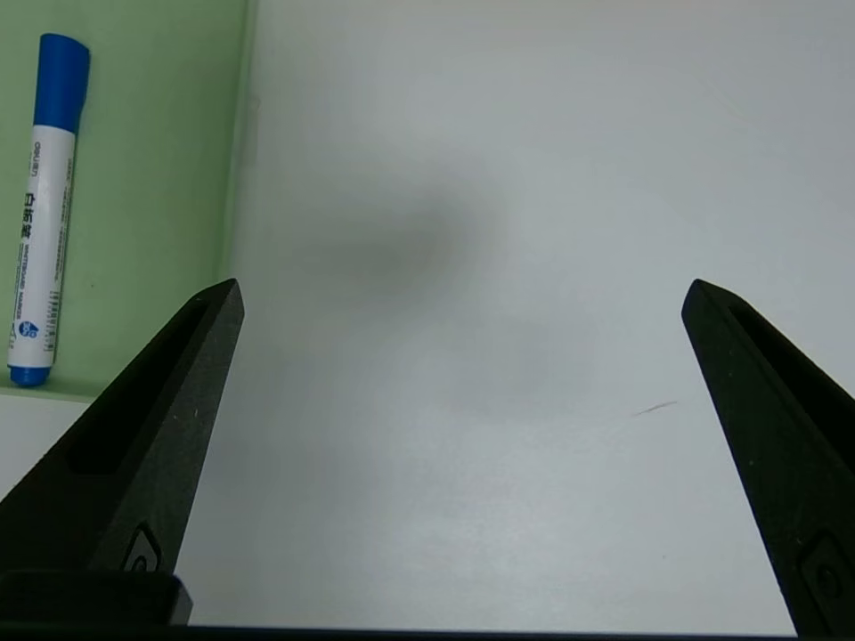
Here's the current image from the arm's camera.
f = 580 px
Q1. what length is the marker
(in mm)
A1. 147 mm

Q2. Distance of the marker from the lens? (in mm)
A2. 240 mm

